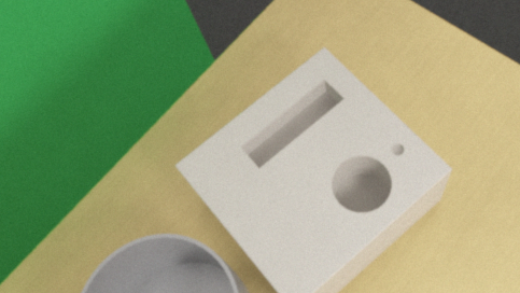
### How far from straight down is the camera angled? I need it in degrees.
24

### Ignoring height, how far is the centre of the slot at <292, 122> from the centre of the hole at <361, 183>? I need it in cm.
6.5

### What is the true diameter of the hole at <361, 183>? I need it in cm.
4.0

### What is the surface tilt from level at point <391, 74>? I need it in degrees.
0

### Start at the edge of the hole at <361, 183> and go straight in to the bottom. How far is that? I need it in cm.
3.8

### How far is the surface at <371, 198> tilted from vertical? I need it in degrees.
90

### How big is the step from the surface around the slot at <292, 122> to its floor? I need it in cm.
1.8

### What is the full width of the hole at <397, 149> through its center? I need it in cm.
0.9

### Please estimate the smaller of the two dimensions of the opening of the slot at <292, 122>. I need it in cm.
2.1

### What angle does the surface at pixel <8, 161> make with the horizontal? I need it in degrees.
90

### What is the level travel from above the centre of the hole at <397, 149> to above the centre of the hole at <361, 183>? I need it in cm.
3.4

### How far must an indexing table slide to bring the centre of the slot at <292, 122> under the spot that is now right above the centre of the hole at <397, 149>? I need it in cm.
7.5

